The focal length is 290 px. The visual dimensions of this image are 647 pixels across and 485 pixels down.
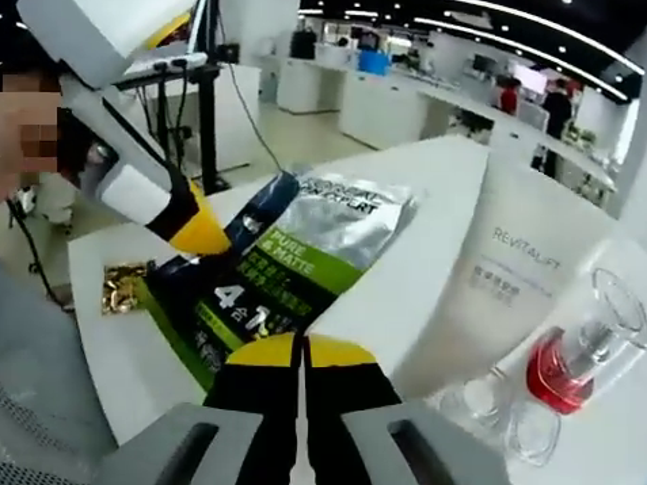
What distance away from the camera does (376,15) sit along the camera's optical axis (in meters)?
3.94

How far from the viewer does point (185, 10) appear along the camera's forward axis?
79 mm

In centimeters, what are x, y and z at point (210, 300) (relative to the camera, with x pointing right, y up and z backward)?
(-6.1, -3.3, -14.7)

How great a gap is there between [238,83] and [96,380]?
2.07 metres

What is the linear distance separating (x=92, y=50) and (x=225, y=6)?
452.3 cm

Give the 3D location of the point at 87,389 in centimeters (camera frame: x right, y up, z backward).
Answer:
(-17.7, -12.3, -14.3)

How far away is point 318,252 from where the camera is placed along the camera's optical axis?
0.510 feet

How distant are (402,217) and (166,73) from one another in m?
0.33

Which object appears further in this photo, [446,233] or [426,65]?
[426,65]

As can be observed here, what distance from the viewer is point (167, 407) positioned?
158mm

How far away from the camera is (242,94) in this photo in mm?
1812

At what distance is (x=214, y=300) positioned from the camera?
0.15 metres

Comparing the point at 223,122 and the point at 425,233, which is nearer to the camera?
the point at 425,233

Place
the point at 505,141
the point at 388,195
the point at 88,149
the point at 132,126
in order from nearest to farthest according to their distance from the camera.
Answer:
the point at 88,149 < the point at 132,126 < the point at 388,195 < the point at 505,141

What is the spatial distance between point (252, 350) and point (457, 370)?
0.09 meters

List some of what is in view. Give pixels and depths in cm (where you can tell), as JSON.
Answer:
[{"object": "white Revitalift tube", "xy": [503, 283], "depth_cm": 9.7}, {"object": "clear red-filled bottle", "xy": [571, 359]}]

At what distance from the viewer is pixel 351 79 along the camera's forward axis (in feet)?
8.45

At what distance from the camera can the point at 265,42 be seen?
3.19 meters
